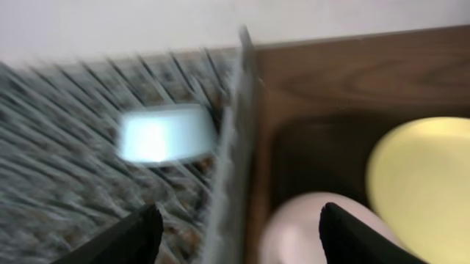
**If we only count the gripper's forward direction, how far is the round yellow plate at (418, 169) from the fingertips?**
15.6 cm

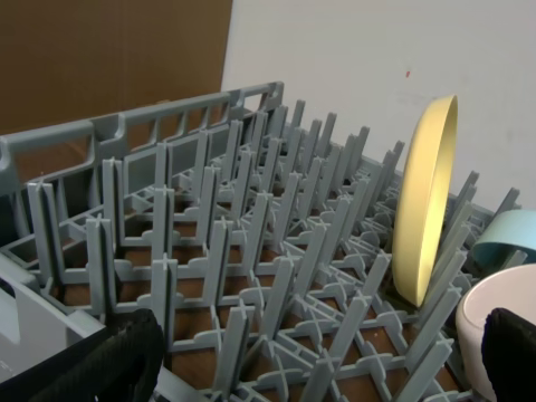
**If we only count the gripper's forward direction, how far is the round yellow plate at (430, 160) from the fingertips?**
16.1 cm

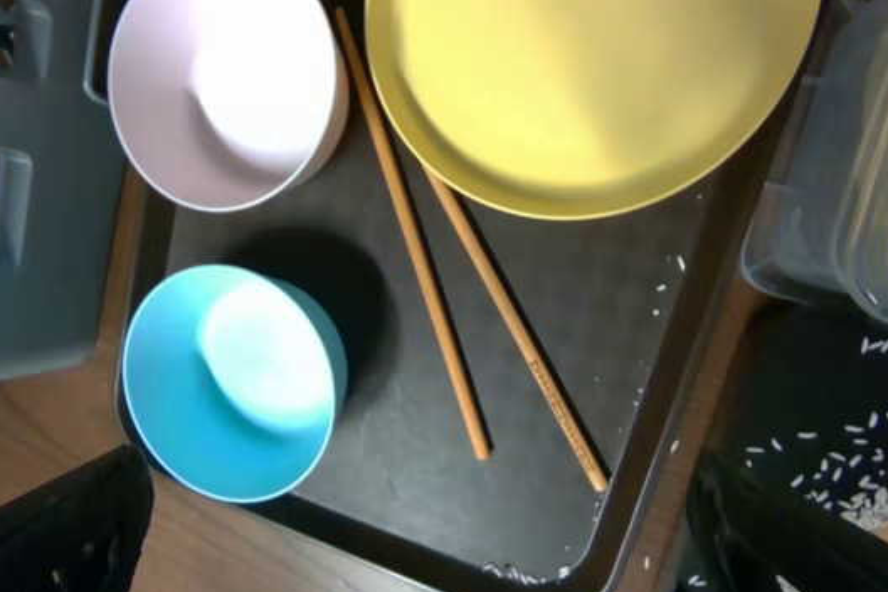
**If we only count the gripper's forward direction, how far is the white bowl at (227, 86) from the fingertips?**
24.3 cm

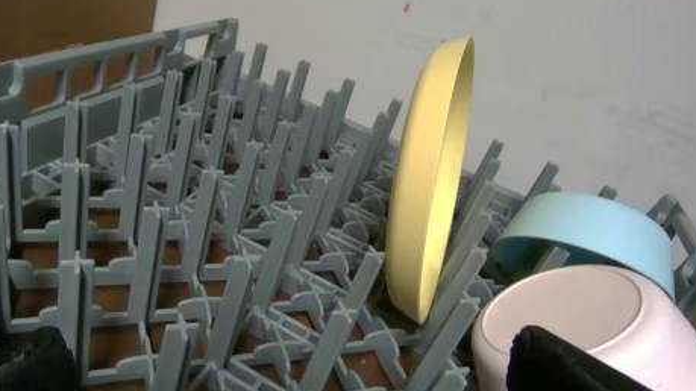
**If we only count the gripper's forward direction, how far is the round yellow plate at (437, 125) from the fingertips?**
16.1 cm

